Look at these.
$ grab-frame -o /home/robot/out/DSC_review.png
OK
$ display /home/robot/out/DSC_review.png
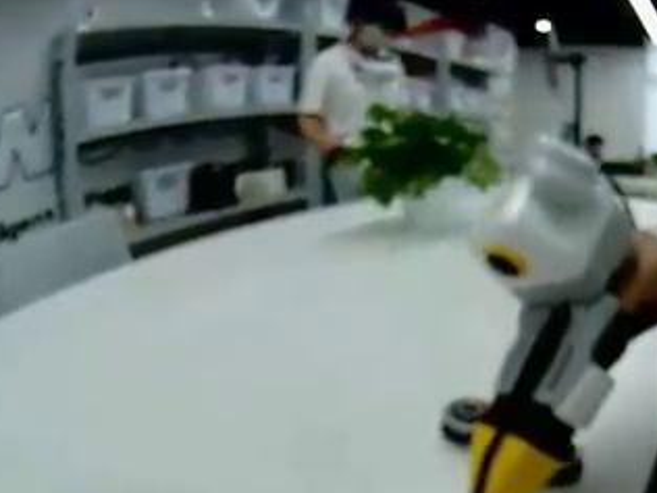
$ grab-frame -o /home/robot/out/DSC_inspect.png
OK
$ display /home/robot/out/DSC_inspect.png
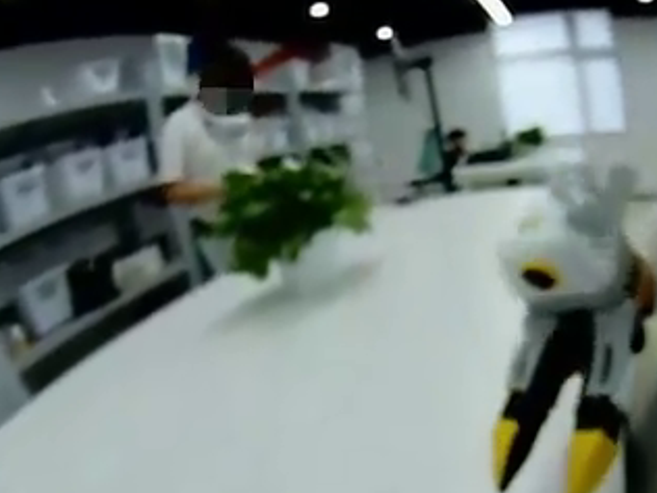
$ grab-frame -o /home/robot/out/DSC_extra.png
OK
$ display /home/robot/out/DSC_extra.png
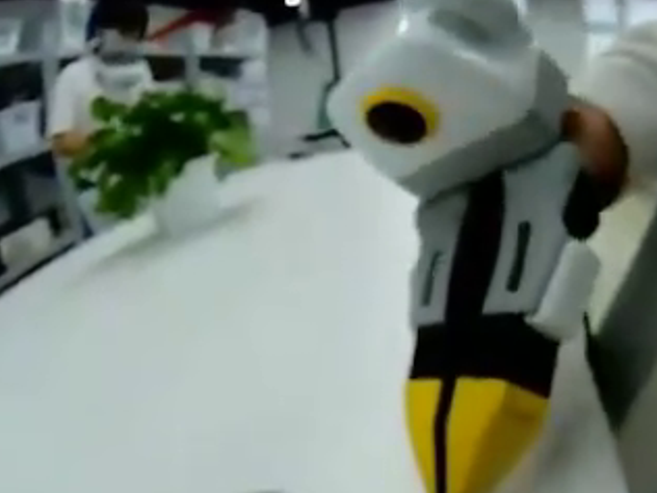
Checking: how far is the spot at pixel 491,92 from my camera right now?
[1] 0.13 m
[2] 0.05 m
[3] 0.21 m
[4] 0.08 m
1
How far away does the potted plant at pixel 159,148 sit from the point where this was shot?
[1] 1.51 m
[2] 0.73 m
2
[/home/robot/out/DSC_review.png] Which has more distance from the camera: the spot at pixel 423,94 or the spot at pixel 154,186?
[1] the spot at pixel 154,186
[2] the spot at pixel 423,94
2
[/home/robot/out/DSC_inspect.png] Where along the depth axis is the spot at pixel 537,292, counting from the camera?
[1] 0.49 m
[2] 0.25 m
2
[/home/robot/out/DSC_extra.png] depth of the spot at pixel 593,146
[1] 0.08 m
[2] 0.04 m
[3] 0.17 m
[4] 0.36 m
3
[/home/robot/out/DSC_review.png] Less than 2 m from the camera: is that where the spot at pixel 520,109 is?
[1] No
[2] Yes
1
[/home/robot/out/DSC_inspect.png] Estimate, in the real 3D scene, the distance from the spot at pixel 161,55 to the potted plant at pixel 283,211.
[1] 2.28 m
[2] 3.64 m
1
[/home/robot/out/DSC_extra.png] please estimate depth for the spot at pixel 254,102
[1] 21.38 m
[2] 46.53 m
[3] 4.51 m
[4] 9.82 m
3
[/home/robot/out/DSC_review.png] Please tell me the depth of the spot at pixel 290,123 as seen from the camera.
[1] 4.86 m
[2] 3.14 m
2
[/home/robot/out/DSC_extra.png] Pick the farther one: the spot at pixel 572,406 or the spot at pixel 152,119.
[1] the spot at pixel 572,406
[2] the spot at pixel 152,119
2
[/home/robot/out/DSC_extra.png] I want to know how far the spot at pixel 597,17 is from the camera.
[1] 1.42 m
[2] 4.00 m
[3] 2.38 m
2
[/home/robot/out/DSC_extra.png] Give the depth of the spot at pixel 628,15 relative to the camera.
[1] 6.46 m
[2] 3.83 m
2
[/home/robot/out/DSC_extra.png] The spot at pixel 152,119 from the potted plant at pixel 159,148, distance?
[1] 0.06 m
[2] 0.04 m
1
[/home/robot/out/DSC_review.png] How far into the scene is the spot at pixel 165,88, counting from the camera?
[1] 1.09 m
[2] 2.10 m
2
